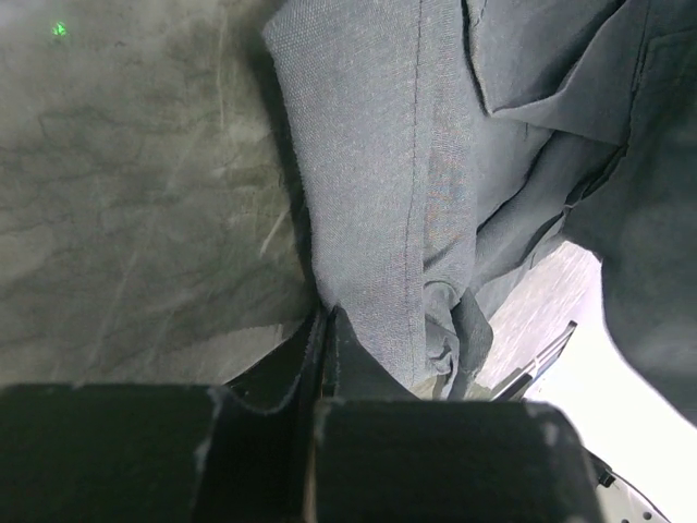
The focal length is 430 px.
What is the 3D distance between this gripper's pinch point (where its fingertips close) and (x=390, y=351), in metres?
0.029

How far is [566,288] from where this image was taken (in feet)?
1.615

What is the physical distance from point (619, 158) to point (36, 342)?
265mm

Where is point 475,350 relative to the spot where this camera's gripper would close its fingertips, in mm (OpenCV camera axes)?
(71, 26, 65)

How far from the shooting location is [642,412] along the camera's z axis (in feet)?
2.191

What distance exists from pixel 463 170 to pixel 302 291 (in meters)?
0.069

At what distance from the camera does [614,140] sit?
218mm

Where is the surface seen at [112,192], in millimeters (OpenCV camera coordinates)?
(-46, -14, 84)

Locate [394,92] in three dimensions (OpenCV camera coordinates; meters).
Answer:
(0.012, -0.044, 0.108)

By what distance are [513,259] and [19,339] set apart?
8.96 inches

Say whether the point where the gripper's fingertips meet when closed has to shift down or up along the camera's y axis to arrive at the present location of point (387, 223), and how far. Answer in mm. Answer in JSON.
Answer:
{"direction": "up", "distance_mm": 30}

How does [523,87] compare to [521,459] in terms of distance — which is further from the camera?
[523,87]

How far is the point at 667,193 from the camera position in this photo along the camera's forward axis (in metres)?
0.201

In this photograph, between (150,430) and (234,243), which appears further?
(234,243)

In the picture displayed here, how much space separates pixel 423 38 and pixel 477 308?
0.141 m

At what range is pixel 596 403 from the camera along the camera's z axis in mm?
715

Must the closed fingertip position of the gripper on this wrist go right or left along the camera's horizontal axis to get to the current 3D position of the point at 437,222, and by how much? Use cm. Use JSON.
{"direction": "right", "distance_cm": 3.9}

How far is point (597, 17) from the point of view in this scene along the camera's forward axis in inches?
6.58

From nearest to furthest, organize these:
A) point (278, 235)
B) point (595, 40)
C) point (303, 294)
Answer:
point (278, 235) → point (303, 294) → point (595, 40)

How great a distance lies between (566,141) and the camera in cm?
20.4

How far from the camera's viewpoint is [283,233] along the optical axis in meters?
0.123

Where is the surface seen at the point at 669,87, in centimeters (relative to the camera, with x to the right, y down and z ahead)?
(15.3, -8.4, 20.1)

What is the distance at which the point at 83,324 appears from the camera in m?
0.093

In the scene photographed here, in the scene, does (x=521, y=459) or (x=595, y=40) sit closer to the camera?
(x=521, y=459)

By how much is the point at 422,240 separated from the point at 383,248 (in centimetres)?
1.6

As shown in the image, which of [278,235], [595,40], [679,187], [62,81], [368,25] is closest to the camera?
[62,81]

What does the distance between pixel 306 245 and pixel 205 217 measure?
1.50 inches
